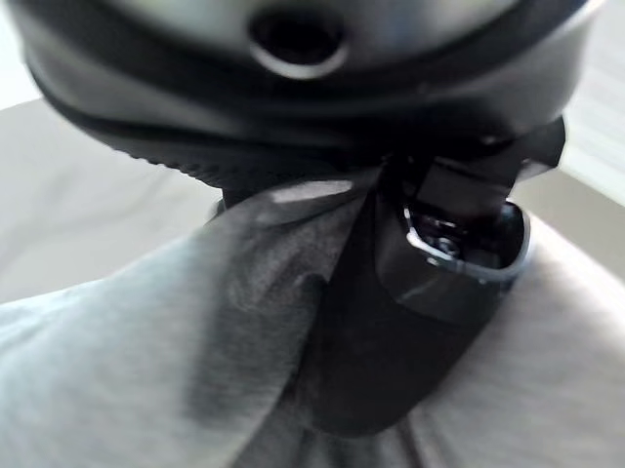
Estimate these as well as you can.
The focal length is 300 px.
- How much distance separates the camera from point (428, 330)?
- The estimated depth of point (428, 330) from the camera is 7.3 centimeters.
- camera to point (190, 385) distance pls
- The z-distance from the camera to point (190, 385) is 7.6 centimeters.
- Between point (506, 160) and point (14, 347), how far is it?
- The 3D distance between point (14, 347) and point (506, 160) comes to 13.0 centimeters.
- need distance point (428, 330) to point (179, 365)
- As the crow flies, point (428, 330) to point (179, 365) is 6.4 centimeters.
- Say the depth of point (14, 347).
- The z-distance from the camera to point (14, 347) is 7.5 centimeters.
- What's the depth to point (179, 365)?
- Looking through the camera, point (179, 365) is about 7.6 centimeters away.
